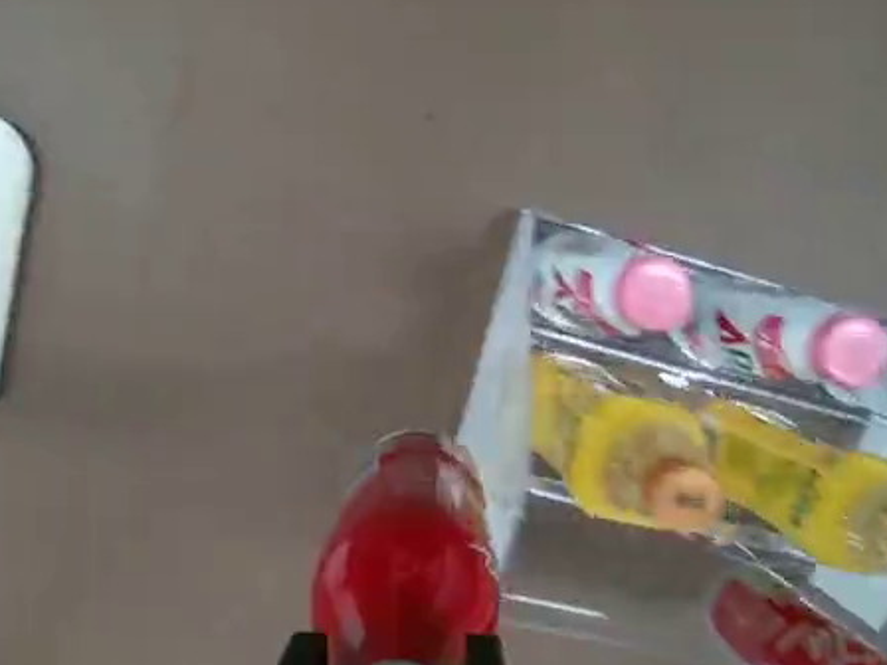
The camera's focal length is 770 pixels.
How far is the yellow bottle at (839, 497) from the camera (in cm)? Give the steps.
Real span ≈ 5.7 cm
Endpoints: (818, 559), (855, 453)
Span in the image = √((855 − 818)² + (559 − 453)²) = 112 px
Depth = focal length × real span / span in the image = 770 × 5.7 / 112 = 39.2 cm
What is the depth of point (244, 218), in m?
0.567
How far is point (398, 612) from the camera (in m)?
0.167
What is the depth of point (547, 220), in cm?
58.4
